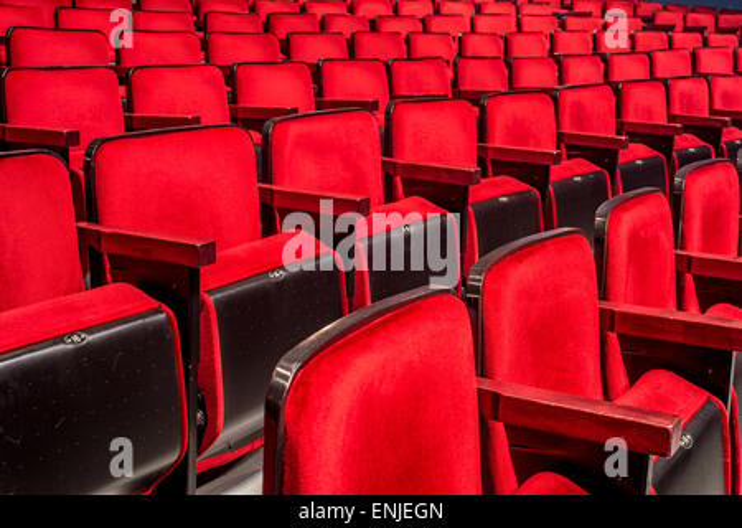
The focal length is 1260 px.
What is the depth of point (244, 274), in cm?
264.6
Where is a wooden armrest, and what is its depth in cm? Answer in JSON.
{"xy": [579, 416], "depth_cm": 207.4}
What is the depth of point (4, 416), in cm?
206.6
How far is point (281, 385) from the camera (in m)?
1.699
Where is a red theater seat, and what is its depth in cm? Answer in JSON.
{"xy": [231, 271], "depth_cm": 266.3}
